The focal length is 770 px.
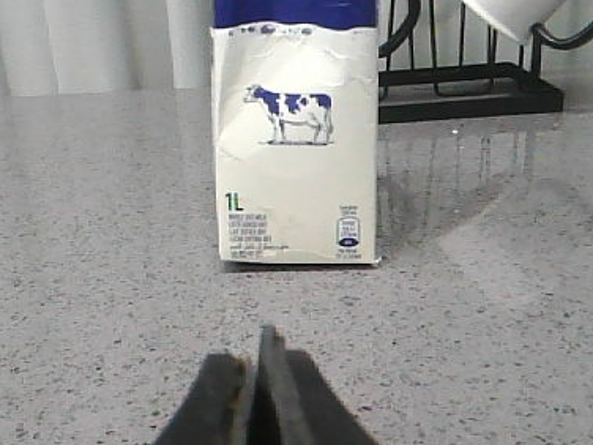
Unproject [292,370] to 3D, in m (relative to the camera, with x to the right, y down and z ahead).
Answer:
(-0.001, 0.021, 0.112)

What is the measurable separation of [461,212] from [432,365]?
0.157m

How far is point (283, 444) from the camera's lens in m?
0.090

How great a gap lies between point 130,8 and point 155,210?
1.238ft

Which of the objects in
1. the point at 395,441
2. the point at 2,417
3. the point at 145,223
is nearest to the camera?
the point at 395,441

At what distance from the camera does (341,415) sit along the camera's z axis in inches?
3.80

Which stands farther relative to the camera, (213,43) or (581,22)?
(581,22)

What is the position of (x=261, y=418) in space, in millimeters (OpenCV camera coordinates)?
(-5, 29, 113)

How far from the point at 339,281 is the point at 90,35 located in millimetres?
511

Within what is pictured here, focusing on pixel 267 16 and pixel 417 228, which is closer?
pixel 267 16

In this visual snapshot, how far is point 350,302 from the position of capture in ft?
1.112

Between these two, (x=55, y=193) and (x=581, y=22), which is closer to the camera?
(x=55, y=193)

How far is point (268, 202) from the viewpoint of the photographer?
35.5cm

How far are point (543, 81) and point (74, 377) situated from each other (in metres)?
0.491

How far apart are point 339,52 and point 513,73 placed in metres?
0.426

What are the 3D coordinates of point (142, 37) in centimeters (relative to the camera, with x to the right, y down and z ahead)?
(-15.5, -18.7, 77.5)

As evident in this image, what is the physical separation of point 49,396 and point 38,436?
2.4 centimetres

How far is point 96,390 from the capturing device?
11.20 inches

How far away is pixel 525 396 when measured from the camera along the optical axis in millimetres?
271

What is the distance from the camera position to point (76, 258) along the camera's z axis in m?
0.399

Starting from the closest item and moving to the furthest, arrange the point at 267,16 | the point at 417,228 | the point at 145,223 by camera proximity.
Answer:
the point at 267,16, the point at 417,228, the point at 145,223

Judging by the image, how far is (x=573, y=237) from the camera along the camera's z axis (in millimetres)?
393

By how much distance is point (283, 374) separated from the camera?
0.110 metres
